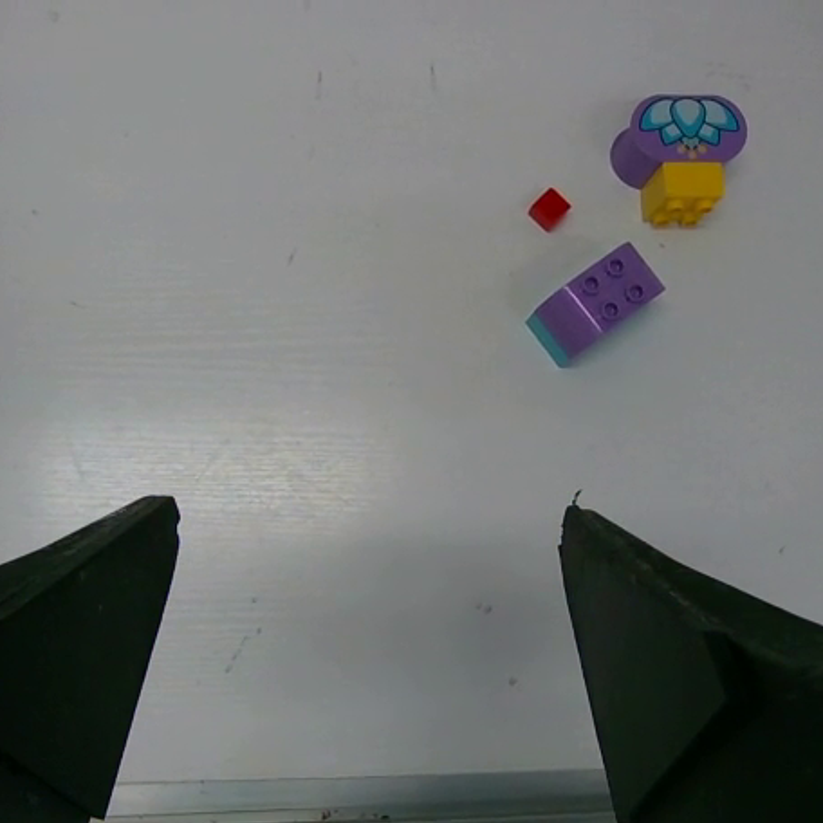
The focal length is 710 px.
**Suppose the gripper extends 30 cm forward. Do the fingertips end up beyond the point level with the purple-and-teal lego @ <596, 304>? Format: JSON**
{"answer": true}

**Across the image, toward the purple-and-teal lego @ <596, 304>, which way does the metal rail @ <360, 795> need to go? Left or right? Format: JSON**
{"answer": "right"}

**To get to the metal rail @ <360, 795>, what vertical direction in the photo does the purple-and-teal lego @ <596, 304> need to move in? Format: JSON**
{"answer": "down"}

